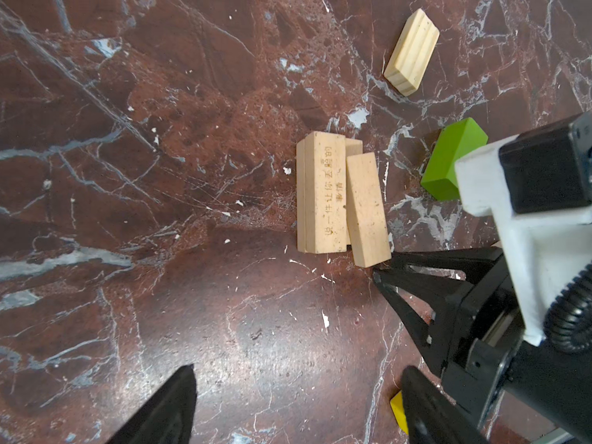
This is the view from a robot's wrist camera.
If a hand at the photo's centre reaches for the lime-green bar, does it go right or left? right
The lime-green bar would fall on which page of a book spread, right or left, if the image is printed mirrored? left
